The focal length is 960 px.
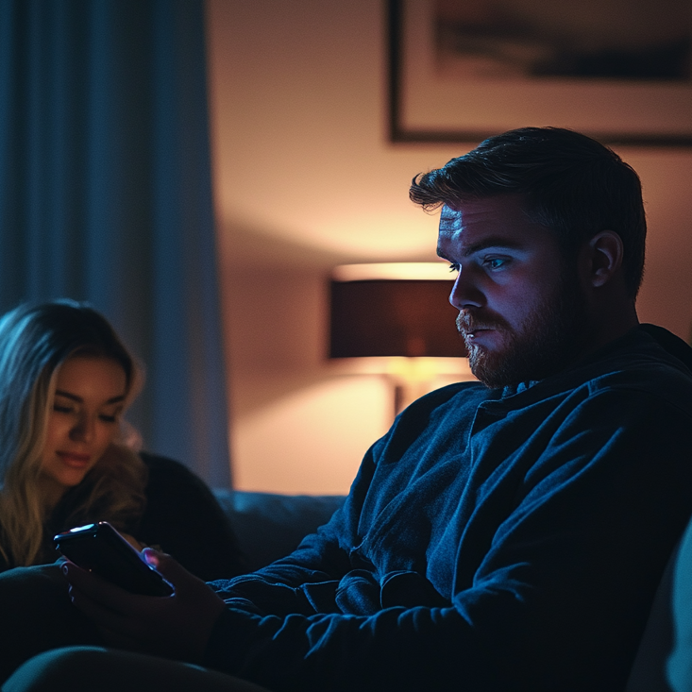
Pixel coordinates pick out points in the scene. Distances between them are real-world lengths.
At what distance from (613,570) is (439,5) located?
9.20 feet

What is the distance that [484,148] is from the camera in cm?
122

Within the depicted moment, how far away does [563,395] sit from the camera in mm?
1080

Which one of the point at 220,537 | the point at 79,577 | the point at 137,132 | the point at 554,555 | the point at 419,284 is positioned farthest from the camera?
the point at 137,132

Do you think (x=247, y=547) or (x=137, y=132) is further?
(x=137, y=132)

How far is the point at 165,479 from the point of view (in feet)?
5.95

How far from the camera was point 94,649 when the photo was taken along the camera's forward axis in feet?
2.62

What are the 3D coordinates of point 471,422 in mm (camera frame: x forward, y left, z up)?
(1272, -167, -102)

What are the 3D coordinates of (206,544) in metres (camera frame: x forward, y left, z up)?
(1.68, 0.24, -0.35)

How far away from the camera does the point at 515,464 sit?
3.33 ft

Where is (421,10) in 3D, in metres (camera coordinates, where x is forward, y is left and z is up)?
(3.31, -0.26, 1.13)

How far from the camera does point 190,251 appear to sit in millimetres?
3157

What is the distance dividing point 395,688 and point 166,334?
2393 millimetres

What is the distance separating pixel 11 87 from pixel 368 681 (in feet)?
8.98

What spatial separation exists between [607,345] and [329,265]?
2218mm

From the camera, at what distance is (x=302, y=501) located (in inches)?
75.1

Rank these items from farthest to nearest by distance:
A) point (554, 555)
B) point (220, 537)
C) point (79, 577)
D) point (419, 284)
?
point (419, 284) > point (220, 537) > point (79, 577) > point (554, 555)

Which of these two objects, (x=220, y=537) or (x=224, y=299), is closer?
(x=220, y=537)

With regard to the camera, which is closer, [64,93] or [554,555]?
[554,555]

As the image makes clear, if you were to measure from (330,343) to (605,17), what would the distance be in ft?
4.99

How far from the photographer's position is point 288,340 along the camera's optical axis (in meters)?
3.27

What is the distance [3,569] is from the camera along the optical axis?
1.63 metres

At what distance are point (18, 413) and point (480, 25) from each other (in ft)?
7.33
